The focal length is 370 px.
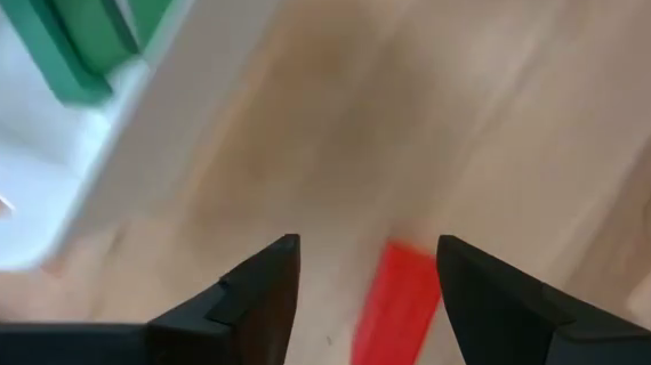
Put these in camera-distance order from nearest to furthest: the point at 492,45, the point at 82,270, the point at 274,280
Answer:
the point at 274,280 → the point at 492,45 → the point at 82,270

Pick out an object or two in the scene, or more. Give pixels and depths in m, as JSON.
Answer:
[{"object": "red bar block", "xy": [396, 311], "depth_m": 0.185}]

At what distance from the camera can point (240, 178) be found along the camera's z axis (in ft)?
0.663

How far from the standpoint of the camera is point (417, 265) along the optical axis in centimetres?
18.5

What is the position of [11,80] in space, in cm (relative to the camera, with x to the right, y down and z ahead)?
(-17.6, -5.7, 21.5)

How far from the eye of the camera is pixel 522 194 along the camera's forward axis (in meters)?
0.183

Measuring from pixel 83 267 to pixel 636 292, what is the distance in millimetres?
301

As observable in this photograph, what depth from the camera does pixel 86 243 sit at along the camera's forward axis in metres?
0.217

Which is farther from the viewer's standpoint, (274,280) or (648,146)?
(648,146)

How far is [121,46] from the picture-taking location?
0.189m

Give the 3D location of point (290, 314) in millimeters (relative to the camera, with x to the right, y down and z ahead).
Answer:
(-8, 32, 90)

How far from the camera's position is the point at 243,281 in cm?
7.4

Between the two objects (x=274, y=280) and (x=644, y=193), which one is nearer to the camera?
(x=274, y=280)

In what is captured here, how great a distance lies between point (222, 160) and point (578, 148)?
183 mm

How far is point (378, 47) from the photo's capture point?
187 millimetres

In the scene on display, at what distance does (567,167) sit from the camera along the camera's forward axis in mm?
179

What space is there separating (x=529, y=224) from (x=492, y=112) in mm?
60

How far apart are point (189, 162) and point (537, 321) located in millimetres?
181
